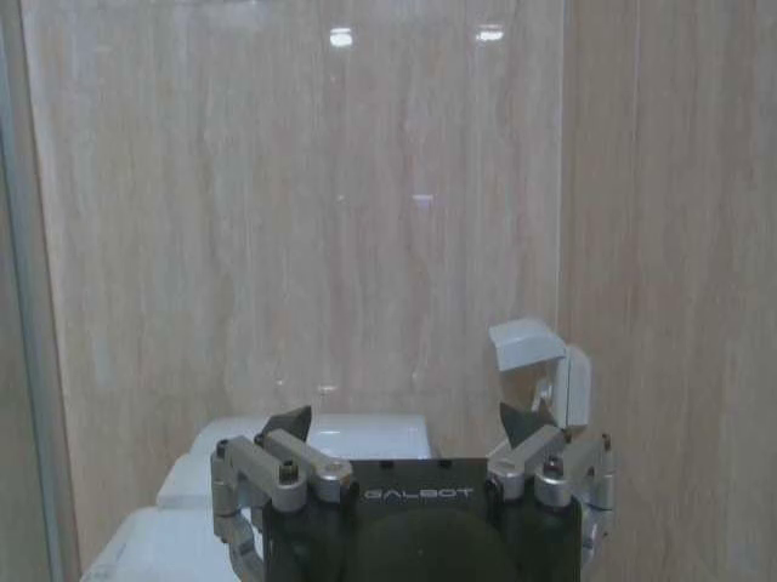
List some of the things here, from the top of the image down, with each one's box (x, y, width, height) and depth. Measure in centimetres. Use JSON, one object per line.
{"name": "white toilet paper holder", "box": [489, 319, 102, 109], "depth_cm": 64.2}
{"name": "white toilet", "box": [81, 415, 350, 167], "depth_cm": 49.8}

